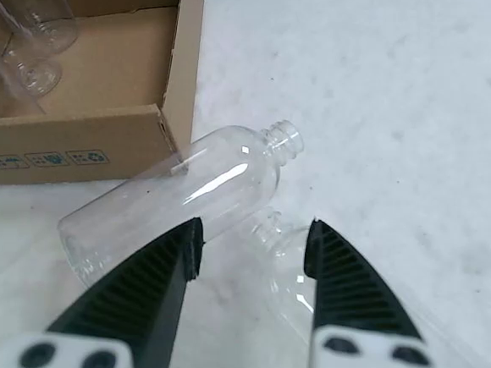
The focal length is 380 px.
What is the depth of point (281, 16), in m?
0.265
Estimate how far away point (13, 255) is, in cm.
20.4
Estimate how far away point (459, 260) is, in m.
0.163
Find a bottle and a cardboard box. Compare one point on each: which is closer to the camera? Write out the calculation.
Bottle: pixel (223, 178), depth ≈ 20.3 cm
Cardboard box: pixel (119, 109), depth ≈ 16.9 cm
Depths: 16.9 < 20.3
Closer: cardboard box
